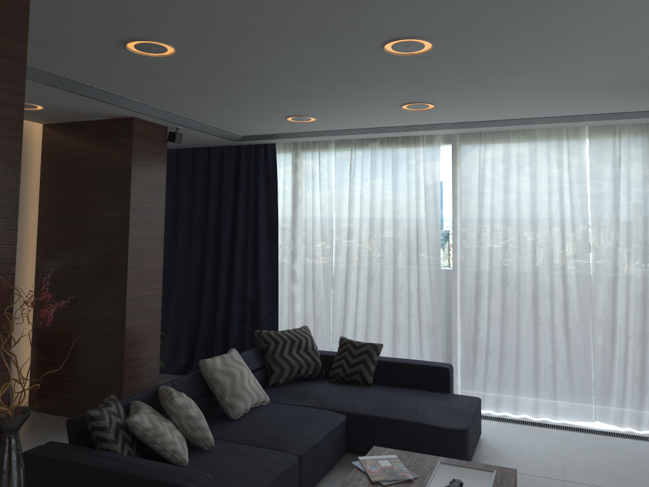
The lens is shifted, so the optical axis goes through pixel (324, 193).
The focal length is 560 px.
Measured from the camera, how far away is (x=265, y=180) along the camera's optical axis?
6097 millimetres

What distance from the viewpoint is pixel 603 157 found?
4.85 meters

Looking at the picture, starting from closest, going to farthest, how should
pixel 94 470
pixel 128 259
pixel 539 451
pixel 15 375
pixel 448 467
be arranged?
pixel 94 470, pixel 448 467, pixel 539 451, pixel 128 259, pixel 15 375

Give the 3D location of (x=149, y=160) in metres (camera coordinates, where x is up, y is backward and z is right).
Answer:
(0.29, -4.91, -1.54)

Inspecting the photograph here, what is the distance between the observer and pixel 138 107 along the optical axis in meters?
4.35

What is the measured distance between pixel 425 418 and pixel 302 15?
2.88 m

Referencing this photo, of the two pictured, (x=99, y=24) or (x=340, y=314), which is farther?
(x=340, y=314)

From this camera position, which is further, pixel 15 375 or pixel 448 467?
pixel 15 375

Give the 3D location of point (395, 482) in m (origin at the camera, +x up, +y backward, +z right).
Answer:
(-1.45, -2.81, 0.35)

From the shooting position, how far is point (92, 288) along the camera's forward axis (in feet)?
15.6

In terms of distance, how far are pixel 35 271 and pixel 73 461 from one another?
284cm

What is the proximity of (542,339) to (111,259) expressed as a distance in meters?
3.80

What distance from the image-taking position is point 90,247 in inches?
189

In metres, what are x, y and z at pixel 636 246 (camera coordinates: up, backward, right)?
(-0.45, -4.74, 2.64)

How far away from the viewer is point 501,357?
5.02 m

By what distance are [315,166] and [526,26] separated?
11.5 ft

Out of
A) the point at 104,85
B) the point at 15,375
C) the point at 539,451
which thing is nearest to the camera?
the point at 104,85

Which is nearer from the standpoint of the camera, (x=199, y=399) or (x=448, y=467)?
(x=448, y=467)

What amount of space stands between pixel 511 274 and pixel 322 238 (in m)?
1.89

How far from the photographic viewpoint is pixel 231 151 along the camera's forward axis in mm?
6246

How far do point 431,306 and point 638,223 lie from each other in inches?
76.0

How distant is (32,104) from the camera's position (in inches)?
171

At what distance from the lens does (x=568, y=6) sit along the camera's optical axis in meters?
2.36
